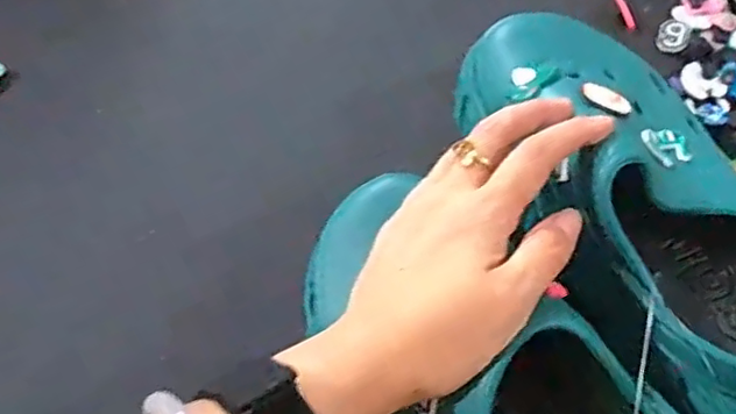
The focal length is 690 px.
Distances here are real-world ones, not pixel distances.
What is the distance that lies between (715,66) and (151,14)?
42.5cm

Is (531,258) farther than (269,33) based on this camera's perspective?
No

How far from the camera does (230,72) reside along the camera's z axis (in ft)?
1.934

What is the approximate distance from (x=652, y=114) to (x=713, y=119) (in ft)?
0.319

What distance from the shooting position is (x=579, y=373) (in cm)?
29.0

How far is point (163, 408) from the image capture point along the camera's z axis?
0.231 meters

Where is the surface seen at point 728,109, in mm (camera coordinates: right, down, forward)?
(229, -62, 410)

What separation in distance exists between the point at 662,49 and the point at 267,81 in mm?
319

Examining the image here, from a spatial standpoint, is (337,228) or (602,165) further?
(337,228)

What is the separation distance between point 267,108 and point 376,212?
11.27 inches

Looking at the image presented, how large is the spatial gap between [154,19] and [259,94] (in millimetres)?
96

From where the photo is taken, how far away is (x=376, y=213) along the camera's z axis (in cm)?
33.8

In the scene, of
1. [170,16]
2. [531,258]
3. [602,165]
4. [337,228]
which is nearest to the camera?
[531,258]

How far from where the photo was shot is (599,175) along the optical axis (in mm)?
280

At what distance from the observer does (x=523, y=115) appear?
29.4 cm

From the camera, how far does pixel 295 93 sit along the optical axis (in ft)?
1.973

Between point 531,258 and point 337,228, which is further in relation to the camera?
point 337,228

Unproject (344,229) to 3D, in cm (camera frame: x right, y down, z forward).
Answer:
(-1.0, 1.1, 33.6)

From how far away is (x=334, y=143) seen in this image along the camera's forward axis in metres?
0.603

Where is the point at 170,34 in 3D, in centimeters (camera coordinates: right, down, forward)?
(-15.3, -13.7, 57.6)

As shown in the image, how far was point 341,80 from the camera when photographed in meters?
0.604

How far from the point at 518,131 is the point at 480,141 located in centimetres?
1.9

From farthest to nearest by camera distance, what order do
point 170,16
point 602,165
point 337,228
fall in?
1. point 170,16
2. point 337,228
3. point 602,165
